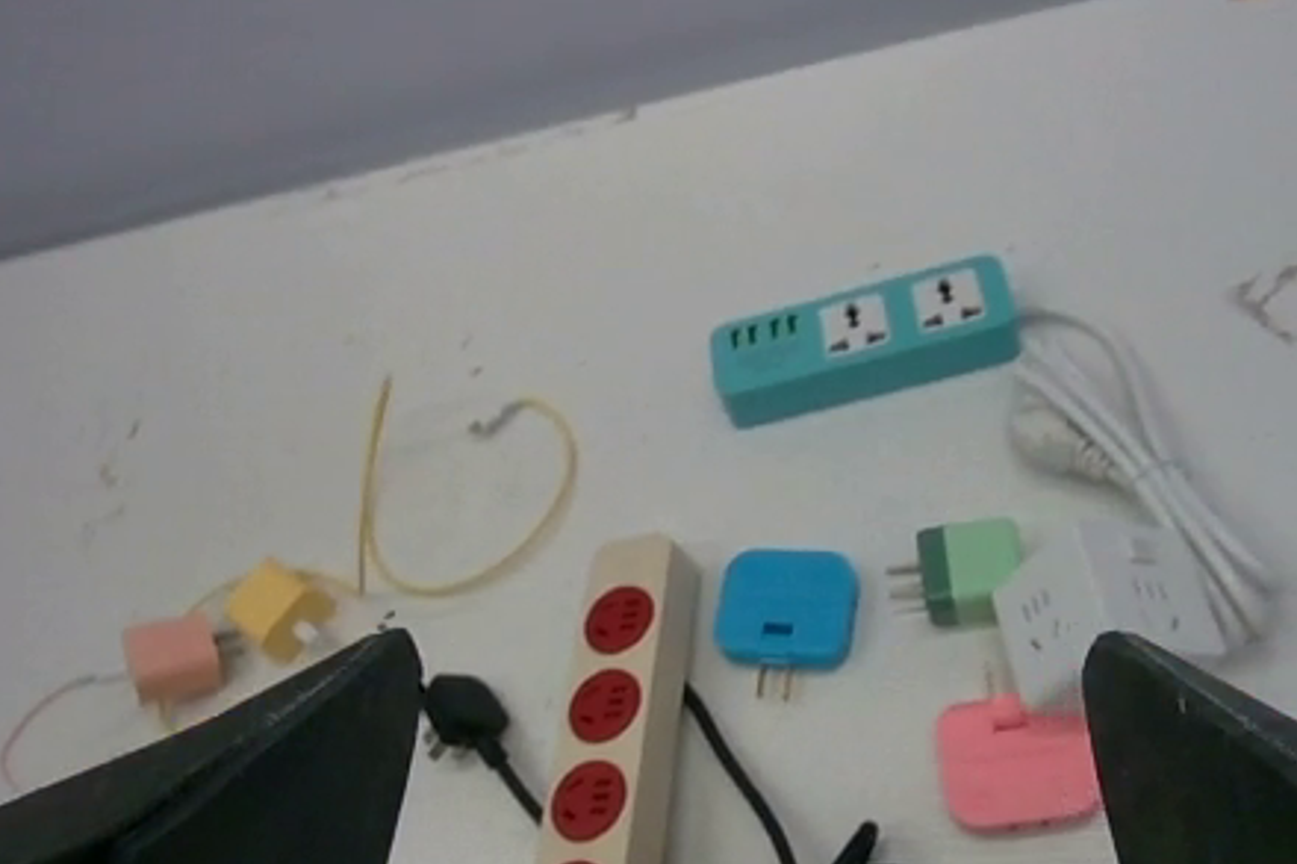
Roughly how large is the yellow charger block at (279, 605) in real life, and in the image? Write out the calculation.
Actual size ≈ 3.9 cm
Endpoints: (251, 638), (302, 581)
Size in pixels = √((302 - 251)² + (638 - 581)²) = 76 px
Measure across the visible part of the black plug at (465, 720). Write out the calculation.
Actual size ≈ 3.6 cm
Endpoints: (465, 676), (465, 750)
Size in pixels = 750 - 676 = 74 px
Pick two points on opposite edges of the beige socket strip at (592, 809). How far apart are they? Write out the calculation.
Actual size ≈ 5.0 cm
Endpoints: (549, 803), (666, 821)
Size in pixels = √((666 - 549)² + (821 - 803)²) = 118 px
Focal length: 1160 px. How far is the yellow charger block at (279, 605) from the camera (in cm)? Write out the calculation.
Distance = focal length × actual size / size in pixels = 1160 × 3.9 / 76 = 59.5 cm
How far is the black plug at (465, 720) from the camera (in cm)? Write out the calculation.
Distance = focal length × actual size / size in pixels = 1160 × 3.6 / 74 = 56.4 cm
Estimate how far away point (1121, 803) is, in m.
0.136
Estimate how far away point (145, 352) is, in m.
0.803
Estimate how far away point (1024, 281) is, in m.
0.621
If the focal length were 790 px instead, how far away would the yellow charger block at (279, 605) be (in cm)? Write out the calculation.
Distance = focal length × actual size / size in pixels = 790 × 3.9 / 76 = 40.5 cm
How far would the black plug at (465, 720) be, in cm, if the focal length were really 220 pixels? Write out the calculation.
Distance = focal length × actual size / size in pixels = 220 × 3.6 / 74 = 10.7 cm
